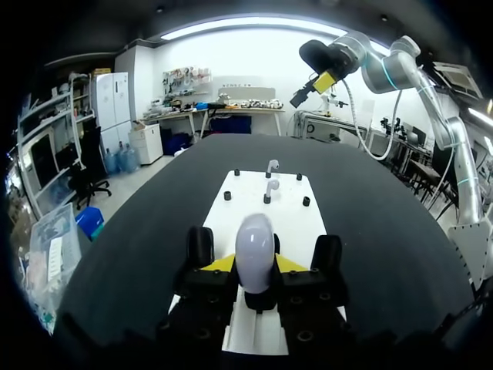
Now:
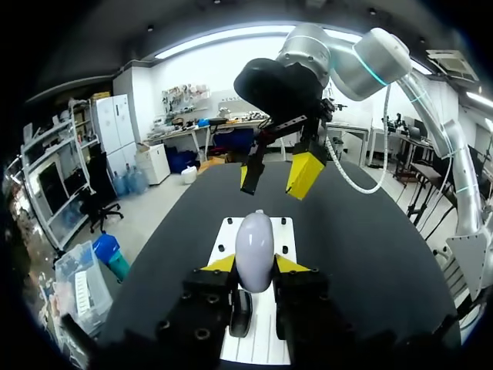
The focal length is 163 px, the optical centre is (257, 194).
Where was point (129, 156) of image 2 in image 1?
[123, 134]
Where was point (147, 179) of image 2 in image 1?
[139, 159]
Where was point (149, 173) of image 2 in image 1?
[142, 152]
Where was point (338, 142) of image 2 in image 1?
[335, 139]
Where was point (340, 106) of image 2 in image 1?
[341, 103]
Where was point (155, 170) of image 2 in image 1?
[148, 150]
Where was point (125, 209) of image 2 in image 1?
[114, 186]
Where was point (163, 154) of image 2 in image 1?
[158, 134]
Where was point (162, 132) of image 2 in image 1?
[159, 112]
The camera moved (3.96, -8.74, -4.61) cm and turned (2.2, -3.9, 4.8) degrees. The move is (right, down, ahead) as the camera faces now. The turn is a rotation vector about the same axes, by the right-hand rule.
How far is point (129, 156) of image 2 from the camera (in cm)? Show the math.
Match in image 1: (123, 134)
Lens distortion: too large to triangulate
Depth ~ 244.9 cm
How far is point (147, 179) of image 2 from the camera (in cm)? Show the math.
Match in image 1: (139, 159)
Lens distortion: too large to triangulate
Depth ~ 233.0 cm
